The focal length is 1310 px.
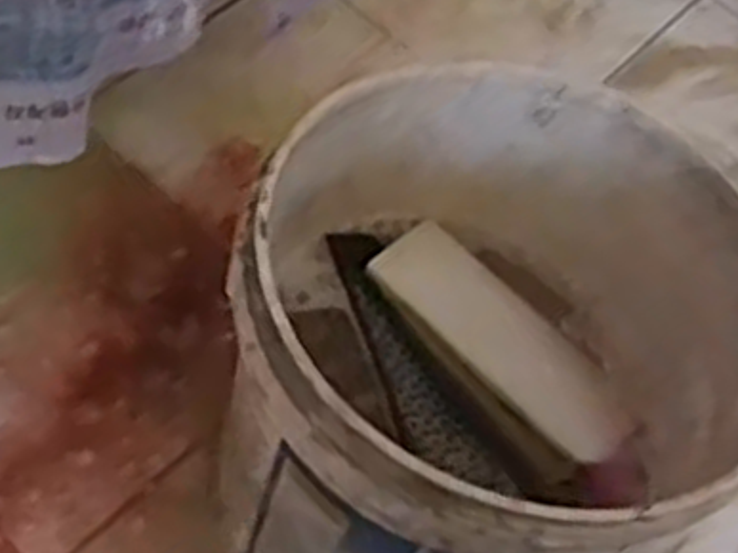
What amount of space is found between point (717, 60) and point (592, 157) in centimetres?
56.8

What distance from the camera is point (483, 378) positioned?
877 mm

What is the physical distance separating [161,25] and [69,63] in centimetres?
11.3

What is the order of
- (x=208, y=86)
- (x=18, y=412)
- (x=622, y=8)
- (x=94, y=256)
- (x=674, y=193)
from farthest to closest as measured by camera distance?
(x=622, y=8)
(x=208, y=86)
(x=94, y=256)
(x=18, y=412)
(x=674, y=193)

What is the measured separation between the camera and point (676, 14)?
54.34 inches

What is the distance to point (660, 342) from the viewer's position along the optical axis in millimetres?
931

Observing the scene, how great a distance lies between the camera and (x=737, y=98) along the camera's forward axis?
4.499 ft

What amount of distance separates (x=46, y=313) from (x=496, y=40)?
547mm

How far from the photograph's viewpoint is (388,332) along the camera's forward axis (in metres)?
0.883

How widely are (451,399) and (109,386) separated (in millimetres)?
287

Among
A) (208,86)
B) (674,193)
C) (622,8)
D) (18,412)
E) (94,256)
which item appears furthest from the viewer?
(622,8)

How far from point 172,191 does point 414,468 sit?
0.536 m

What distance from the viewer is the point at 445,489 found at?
2.206 feet

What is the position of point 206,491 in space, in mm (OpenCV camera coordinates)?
(-119, 157, 965)

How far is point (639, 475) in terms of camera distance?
0.883 meters

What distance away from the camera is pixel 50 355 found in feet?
3.344

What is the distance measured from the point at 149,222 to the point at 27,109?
423 mm

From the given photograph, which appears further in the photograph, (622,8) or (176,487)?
(622,8)

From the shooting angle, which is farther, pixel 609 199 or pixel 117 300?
pixel 117 300

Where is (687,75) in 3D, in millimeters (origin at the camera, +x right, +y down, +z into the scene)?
(310, -202, 1370)

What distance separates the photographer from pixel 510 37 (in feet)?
4.380

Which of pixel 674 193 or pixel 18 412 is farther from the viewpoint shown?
pixel 18 412

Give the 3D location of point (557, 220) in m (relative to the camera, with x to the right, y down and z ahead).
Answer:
(0.124, -0.039, 0.924)
